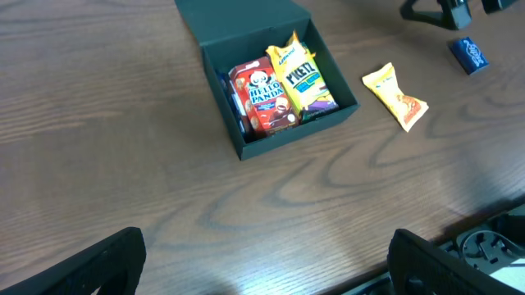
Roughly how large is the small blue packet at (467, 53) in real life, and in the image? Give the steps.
Physical size ≈ 8.0 cm
Endpoints: (458, 39), (479, 70)
Size in the image = √((479 - 458)² + (70 - 39)²) = 37 px
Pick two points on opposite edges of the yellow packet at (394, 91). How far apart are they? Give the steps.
Physical size ≈ 12.1 cm
Endpoints: (376, 71), (418, 119)
Size in the image = √((418 - 376)² + (119 - 71)²) = 64 px
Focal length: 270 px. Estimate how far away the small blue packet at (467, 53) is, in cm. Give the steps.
Depth = focal length · physical size / size in the image = 270 · 8.0 / 37 = 58.4 cm
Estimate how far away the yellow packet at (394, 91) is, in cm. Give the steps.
Depth = focal length · physical size / size in the image = 270 · 12.1 / 64 = 51.0 cm
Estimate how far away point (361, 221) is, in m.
0.444
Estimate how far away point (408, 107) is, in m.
0.496
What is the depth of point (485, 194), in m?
0.485
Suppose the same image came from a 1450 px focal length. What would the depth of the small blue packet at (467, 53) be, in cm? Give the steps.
Depth = focal length · physical size / size in the image = 1450 · 8.0 / 37 = 313.5 cm
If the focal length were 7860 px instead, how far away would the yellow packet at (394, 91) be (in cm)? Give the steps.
Depth = focal length · physical size / size in the image = 7860 · 12.1 / 64 = 1486.0 cm
